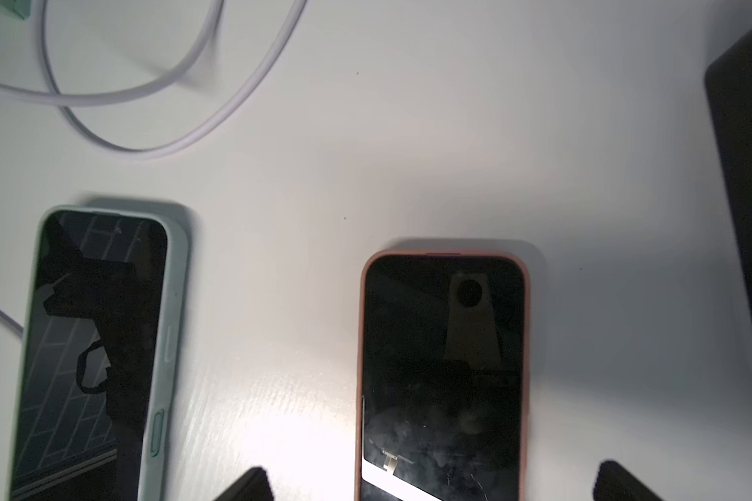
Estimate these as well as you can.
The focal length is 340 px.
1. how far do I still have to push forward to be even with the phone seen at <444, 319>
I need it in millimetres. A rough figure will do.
65
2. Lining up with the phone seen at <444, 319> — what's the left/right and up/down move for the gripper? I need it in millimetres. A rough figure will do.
right by 8 / up by 8
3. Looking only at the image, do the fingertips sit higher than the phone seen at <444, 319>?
no
